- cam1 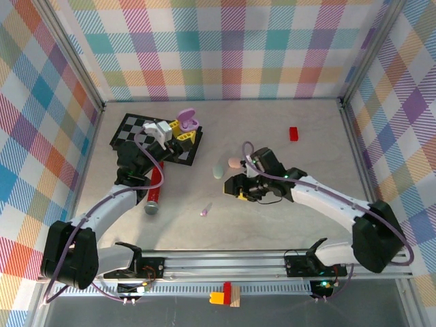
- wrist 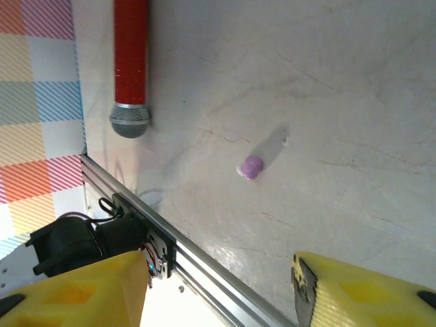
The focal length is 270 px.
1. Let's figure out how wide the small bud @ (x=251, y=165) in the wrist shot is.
Approx. 2.1 centimeters.
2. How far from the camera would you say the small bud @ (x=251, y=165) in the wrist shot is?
Approx. 23.3 centimeters.
